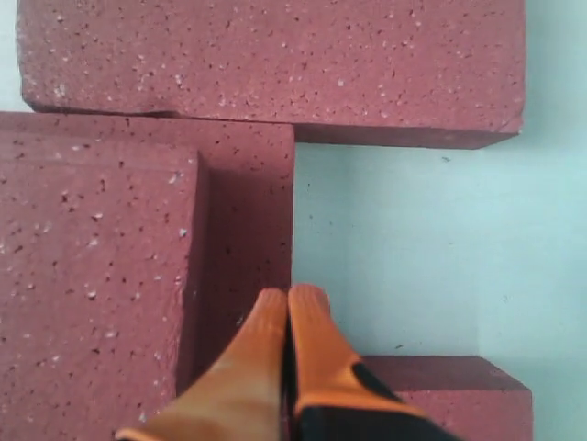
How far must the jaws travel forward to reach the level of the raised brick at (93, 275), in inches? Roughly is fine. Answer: About 1 in
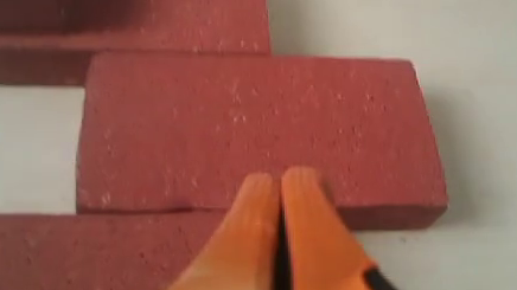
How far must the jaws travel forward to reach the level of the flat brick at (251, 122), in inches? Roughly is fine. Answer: About 10 in
